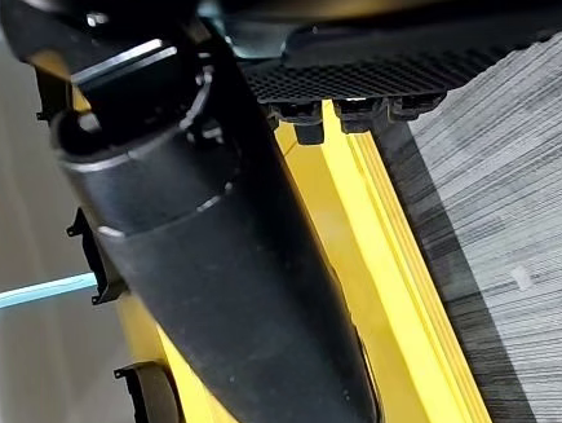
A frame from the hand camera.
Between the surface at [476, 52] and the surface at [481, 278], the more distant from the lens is the surface at [481, 278].
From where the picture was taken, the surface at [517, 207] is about 65 cm away.
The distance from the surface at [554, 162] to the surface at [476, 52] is 67 cm.
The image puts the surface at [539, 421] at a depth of 66 cm.
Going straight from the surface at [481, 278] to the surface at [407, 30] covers 78 cm.
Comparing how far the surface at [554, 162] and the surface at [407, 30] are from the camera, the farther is the surface at [554, 162].
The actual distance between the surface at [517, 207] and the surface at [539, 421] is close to 40 cm.
